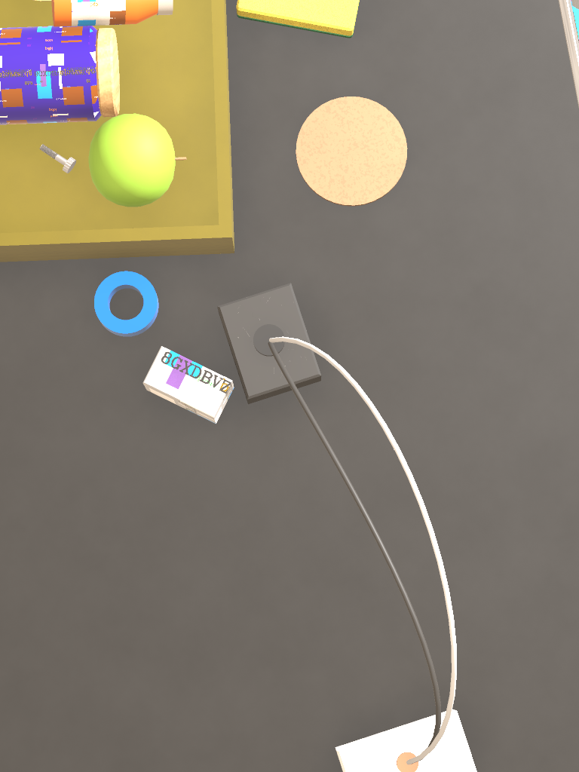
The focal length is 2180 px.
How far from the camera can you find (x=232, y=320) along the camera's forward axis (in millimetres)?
1923

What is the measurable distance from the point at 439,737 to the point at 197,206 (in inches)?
21.21

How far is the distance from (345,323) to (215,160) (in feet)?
0.62

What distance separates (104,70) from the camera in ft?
6.25

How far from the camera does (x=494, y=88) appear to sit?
6.525ft

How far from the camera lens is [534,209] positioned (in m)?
1.98

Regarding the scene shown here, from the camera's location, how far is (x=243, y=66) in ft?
6.54

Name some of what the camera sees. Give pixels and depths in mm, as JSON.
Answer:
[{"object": "jar", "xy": [58, 75], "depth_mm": 1903}, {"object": "bolt", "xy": [60, 159], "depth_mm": 1968}]

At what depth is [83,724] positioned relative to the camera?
1.92 metres

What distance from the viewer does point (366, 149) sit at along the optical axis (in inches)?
77.87

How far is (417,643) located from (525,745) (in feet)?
0.43

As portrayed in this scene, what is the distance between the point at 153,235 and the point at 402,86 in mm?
279

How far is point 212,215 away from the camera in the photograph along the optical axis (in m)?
1.97

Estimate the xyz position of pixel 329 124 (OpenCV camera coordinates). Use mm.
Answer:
(37, -237, 1981)

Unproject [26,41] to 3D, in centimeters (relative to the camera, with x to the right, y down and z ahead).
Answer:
(-23.0, -30.2, 191.0)
